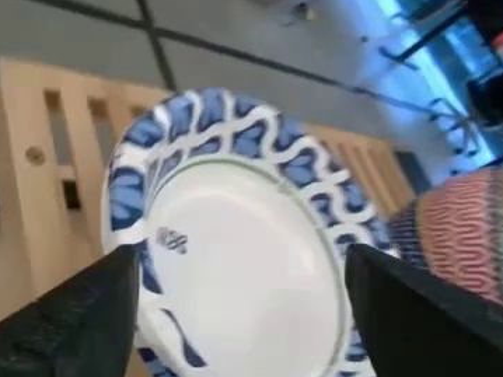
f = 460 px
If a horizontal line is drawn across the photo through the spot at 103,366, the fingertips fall above it.
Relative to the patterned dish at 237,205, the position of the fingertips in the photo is lower.
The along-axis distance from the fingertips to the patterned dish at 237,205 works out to 0.140 m.
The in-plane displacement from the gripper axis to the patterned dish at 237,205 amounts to 0.009 m right and 0.042 m down.
